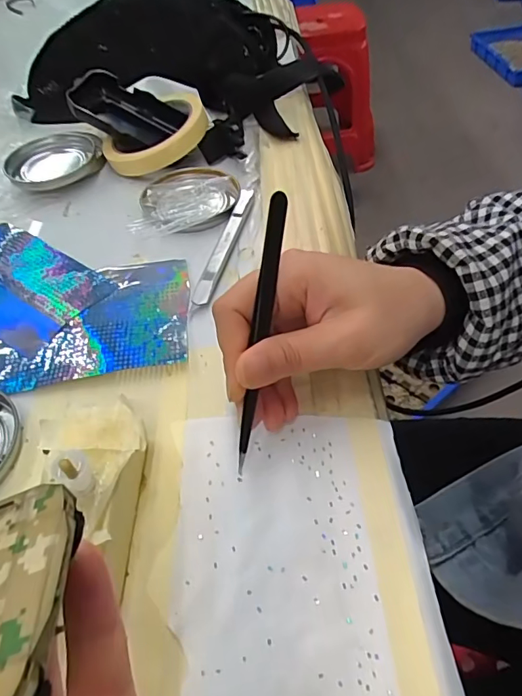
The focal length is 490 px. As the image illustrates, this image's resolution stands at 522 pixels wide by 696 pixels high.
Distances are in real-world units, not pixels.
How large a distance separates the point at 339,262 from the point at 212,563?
0.152 metres

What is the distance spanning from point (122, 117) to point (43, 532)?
0.445 m

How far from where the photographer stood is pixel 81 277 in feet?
1.100

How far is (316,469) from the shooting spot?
24.1 cm

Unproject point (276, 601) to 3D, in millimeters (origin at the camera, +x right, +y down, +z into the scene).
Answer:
(6, 105, 204)

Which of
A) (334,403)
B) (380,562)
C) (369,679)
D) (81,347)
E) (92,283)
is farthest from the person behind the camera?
(92,283)

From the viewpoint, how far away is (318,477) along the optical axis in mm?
238

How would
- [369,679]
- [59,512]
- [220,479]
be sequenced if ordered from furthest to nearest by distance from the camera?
[220,479]
[369,679]
[59,512]

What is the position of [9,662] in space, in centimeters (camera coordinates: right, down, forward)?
(-4.3, 5.4, 8.5)

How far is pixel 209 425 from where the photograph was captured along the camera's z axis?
261mm

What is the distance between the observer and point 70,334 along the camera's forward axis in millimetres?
305

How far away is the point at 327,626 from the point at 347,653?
11 millimetres

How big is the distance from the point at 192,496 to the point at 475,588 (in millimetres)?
230

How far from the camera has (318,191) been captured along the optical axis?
399mm

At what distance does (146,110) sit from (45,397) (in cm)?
30.2

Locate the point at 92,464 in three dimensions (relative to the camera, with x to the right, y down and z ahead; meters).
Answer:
(-0.074, 0.051, 0.215)

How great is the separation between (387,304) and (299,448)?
0.277 feet

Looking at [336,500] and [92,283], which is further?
[92,283]

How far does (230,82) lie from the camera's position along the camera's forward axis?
47.1cm

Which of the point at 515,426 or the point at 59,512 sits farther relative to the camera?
the point at 515,426

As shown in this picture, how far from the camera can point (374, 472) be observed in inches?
9.37

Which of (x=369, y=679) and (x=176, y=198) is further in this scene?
(x=176, y=198)

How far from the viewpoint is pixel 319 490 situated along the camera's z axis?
23.4cm
